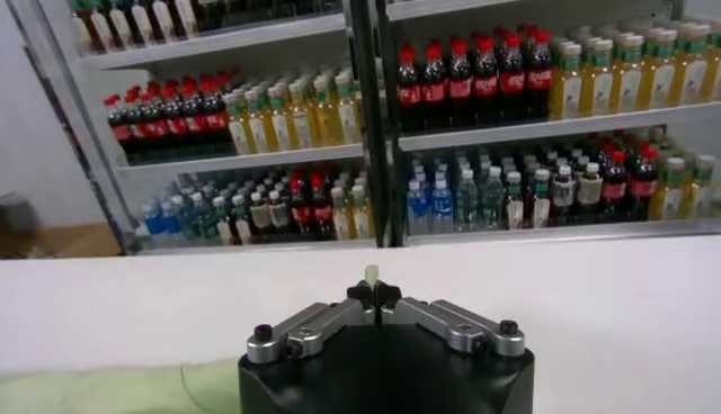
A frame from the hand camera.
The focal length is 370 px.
What distance separates point x=312, y=48 from point x=468, y=288?
A) 0.62 m
B) 1.21 m
B) 1.21 m
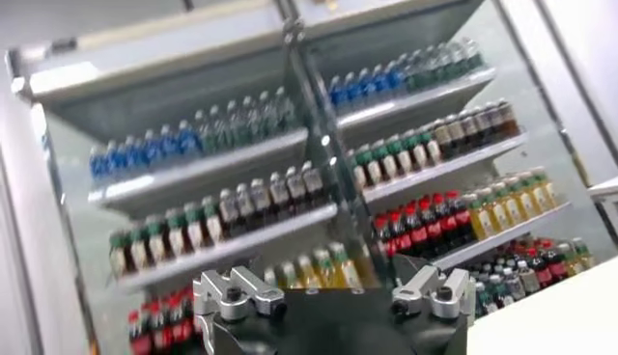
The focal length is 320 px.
What distance separates point x=522, y=236 from point x=379, y=238?
A) 0.84 m
B) 0.49 m
A) 0.84 m
